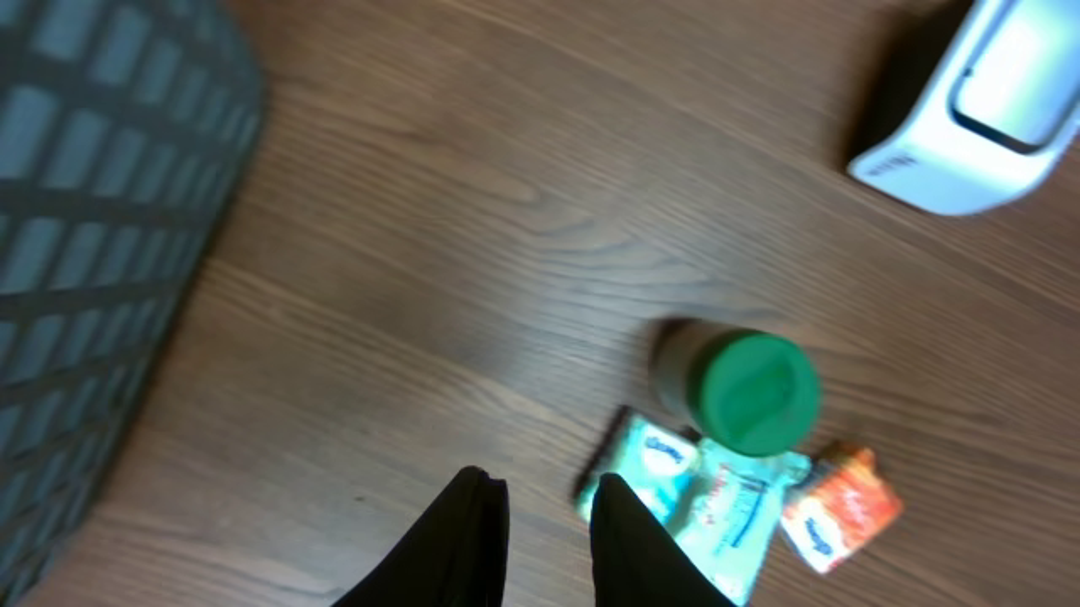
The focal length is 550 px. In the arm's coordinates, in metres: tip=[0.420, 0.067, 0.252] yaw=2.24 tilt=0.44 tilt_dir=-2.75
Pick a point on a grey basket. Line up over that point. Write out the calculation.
Grey basket: pixel (132, 83)
Spot straight below the gripper: (488, 345)
Error right in the image ≈ -0.125 m
Error up in the image ≈ 0.105 m
Image right, in the arm's axes = (cos(yaw), sin(yaw)) = (cos(2.24), sin(2.24)) = (-0.620, 0.784)
Image up, in the arm's axes = (-sin(yaw), cos(yaw)) = (-0.784, -0.620)
Move = error right · image right + error up · image up = -0.125 · (-0.620, 0.784) + 0.105 · (-0.784, -0.620) = (-0.005, -0.163) m
New position = tip + move = (0.420, 0.067) + (-0.005, -0.163) = (0.415, -0.096) m
Distance to move = √((-0.005)² + (-0.163)²) = 0.163 m
Lined up before the move (within 0.02 m)? 0.163 ≥ 0.02, so no
